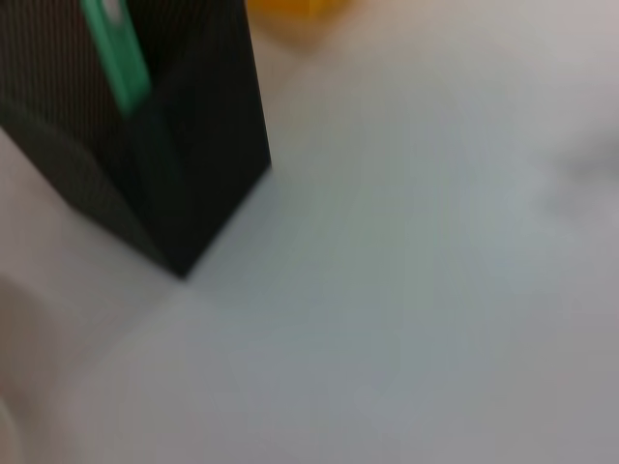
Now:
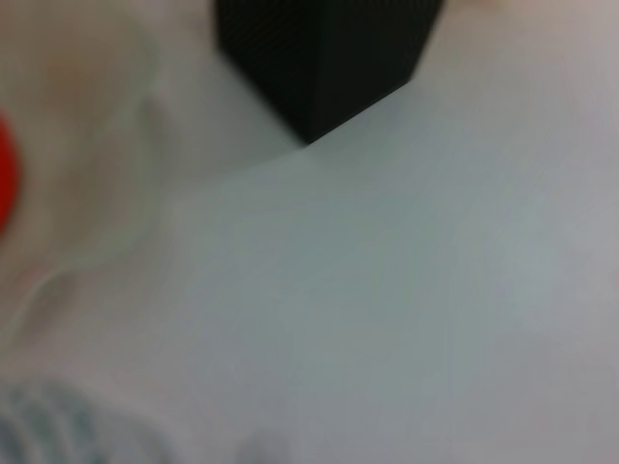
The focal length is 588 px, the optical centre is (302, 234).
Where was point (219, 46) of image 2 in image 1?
[71, 207]
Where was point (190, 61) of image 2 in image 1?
[46, 233]
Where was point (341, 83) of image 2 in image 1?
[186, 217]
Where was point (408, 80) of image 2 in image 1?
[268, 170]
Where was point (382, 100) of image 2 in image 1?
[248, 200]
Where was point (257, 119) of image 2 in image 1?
[129, 267]
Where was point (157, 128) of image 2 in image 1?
[31, 315]
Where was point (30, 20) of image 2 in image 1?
out of view
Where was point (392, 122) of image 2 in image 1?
[264, 219]
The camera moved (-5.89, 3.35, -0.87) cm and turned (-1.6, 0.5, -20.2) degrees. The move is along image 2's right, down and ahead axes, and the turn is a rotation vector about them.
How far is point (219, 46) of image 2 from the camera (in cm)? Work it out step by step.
Same point in image 1: (71, 207)
Lens distortion: small
Corrected for the turn = (71, 207) rotated by (1.6, -0.5, 20.2) degrees = (91, 111)
Disparity in x = 91 - 219 = -128 px
Pixels from centre = 91 - 302 = -211 px
Depth = (focal length × move right - pixels from centre × move ahead) / disparity = (588 × (-5.89) - (-211) × (-0.87)) / (-128) = (-3463.32 - 183.57) / (-128) = -3646.89 / (-128) = 28.5 cm
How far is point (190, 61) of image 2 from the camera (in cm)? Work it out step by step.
Same point in image 1: (46, 233)
Lens distortion: small
Corrected for the turn = (46, 233) rotated by (1.6, -0.5, 20.2) degrees = (58, 127)
Disparity in x = 58 - 190 = -132 px
Pixels from centre = 58 - 302 = -244 px
Depth = (focal length × move right - pixels from centre × move ahead) / disparity = (588 × (-5.89) - (-244) × (-0.87)) / (-132) = (-3463.32 - 212.28) / (-132) = -3675.6 / (-132) = 27.8 cm
